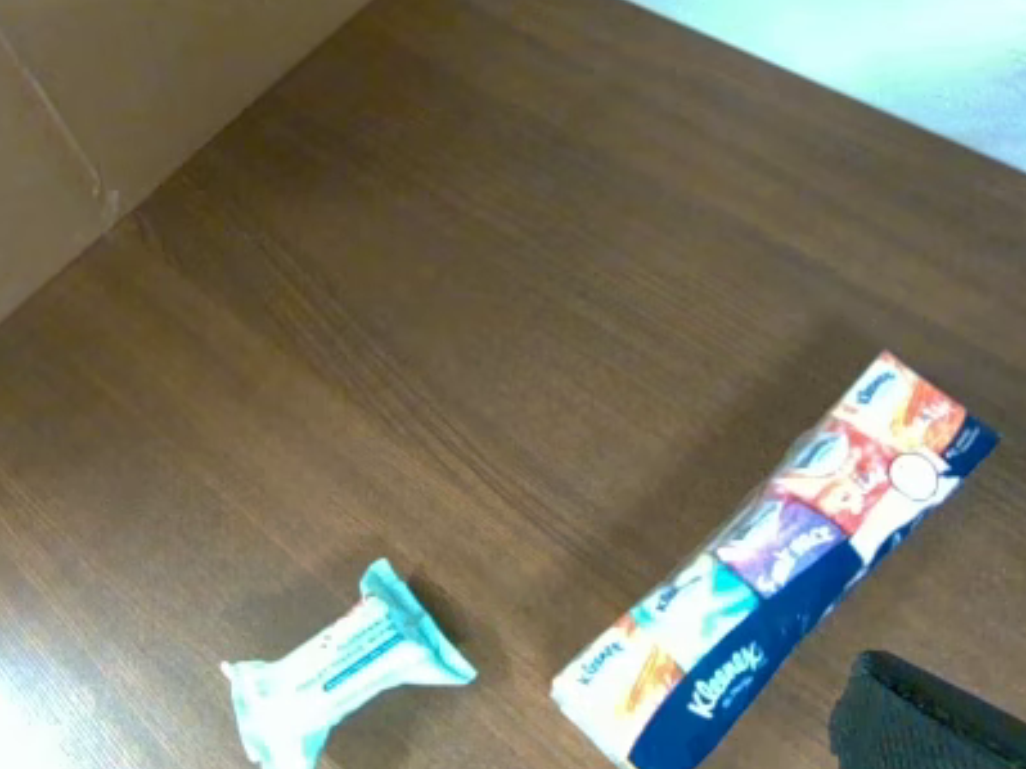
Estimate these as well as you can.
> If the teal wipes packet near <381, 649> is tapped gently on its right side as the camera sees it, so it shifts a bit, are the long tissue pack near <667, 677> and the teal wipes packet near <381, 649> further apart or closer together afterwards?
Further apart.
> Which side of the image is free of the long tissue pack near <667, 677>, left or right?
Left.
